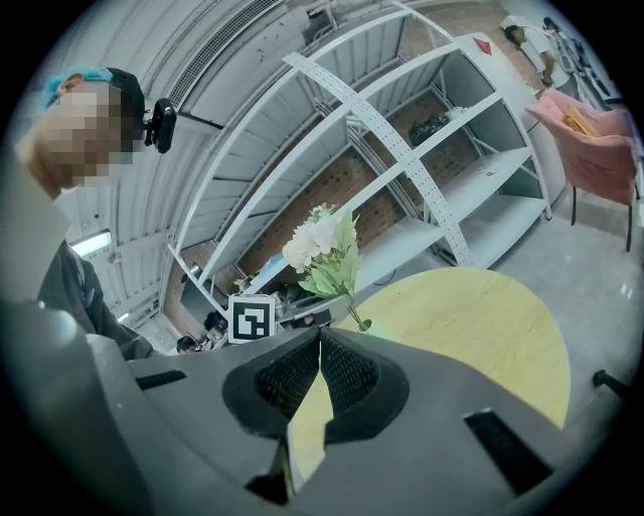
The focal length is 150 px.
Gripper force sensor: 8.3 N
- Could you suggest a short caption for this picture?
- Gripper view of a workshop
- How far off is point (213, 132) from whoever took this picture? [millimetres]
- 1230 mm.
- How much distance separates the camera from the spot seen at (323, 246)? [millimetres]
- 224 mm.
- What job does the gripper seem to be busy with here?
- Handling an artificial-looking flower stem
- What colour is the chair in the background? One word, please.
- Pink
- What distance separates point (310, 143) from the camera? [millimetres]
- 705 mm.
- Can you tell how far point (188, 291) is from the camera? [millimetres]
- 1725 mm.
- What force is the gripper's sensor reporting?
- The gripper force sensor reports 8.3 N.
